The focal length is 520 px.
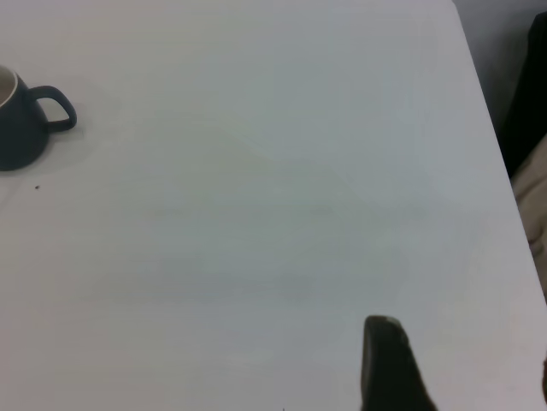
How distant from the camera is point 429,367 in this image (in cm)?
46.7

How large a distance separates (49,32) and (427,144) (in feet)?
1.631

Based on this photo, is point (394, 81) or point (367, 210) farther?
point (394, 81)

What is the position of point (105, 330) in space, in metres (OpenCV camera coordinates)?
(-0.150, 0.110, 0.481)

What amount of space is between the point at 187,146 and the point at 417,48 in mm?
325

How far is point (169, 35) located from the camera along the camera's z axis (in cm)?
68.0

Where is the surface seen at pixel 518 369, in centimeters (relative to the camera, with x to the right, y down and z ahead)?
(22.2, 14.2, 46.7)

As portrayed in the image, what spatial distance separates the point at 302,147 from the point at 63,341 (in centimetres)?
31.5

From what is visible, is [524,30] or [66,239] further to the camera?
[524,30]

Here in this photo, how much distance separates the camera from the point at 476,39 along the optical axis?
36.96 inches

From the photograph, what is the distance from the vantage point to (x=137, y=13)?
2.296ft

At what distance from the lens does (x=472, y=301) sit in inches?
19.65

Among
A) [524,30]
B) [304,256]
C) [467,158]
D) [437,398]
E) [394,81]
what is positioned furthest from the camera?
[524,30]

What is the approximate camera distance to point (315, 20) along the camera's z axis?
0.697 m

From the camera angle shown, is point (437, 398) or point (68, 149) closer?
point (437, 398)

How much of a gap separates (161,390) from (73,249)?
169 mm

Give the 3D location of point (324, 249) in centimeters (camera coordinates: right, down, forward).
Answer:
(5.6, 4.0, 52.5)

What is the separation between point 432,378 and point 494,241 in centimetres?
16.0

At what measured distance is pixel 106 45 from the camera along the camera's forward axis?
668mm

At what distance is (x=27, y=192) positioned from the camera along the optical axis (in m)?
0.557

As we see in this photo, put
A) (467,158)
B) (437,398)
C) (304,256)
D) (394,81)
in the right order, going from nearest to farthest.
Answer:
(437,398) → (304,256) → (467,158) → (394,81)

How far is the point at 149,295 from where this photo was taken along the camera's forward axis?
498mm

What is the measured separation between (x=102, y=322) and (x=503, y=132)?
80.6 centimetres
